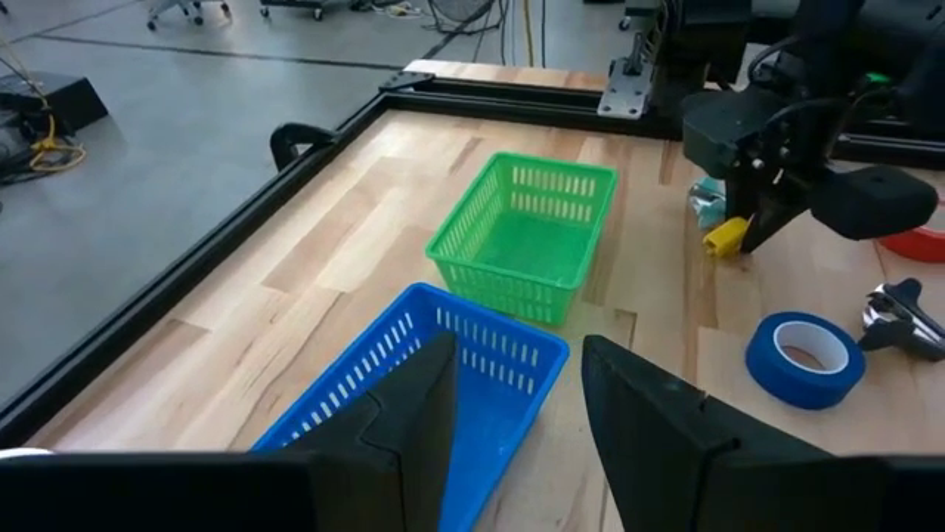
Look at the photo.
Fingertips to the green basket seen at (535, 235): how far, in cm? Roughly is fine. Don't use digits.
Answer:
thirty-three centimetres
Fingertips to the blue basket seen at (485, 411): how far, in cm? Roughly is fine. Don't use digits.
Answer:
twenty-one centimetres
